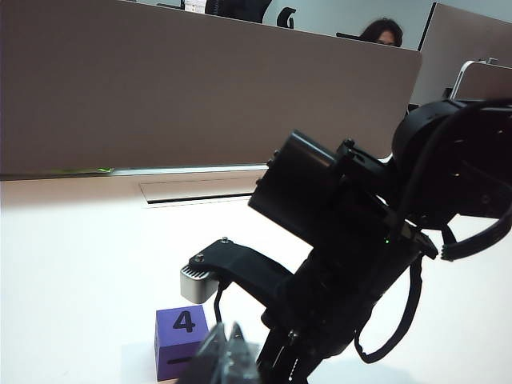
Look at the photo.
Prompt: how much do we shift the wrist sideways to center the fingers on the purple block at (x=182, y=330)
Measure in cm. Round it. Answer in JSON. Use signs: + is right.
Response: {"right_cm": -8}

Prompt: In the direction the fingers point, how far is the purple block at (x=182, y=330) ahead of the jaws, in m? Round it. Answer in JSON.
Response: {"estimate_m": 0.20}

